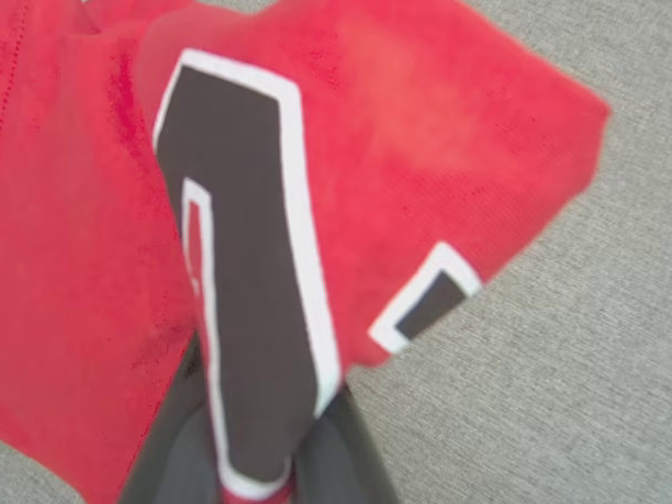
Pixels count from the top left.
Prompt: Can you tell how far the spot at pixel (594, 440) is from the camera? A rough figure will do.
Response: About 197 mm

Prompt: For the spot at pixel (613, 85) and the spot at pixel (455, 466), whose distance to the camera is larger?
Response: The spot at pixel (613, 85)

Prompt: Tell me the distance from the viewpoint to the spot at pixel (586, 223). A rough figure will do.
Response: About 214 mm

